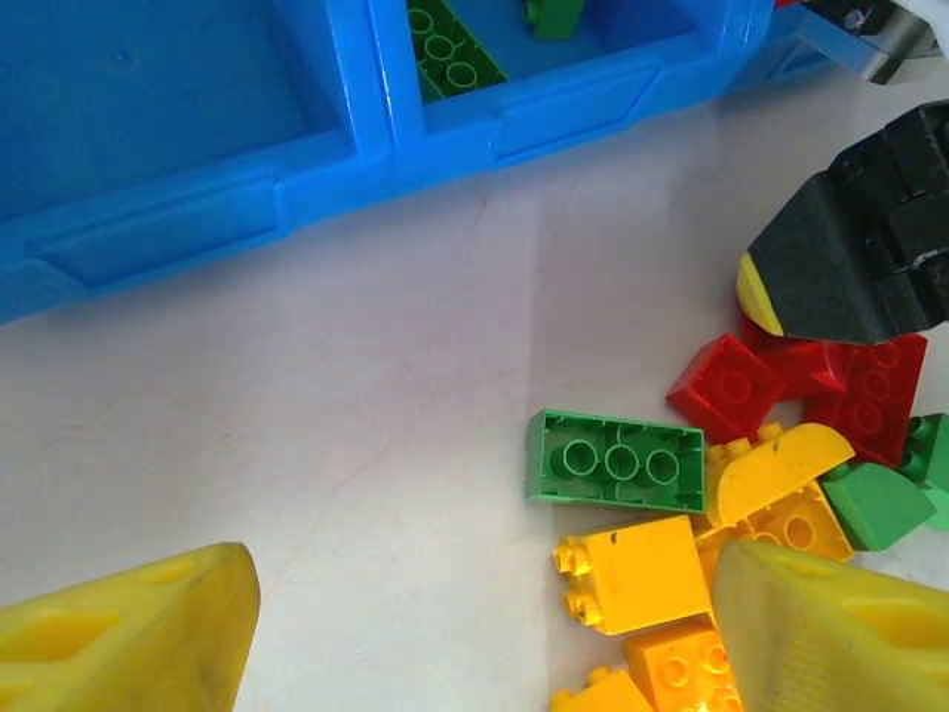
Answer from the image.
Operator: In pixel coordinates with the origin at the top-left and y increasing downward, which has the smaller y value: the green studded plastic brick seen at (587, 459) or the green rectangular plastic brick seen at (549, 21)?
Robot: The green rectangular plastic brick.
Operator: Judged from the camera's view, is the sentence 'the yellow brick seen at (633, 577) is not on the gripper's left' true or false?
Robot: True.
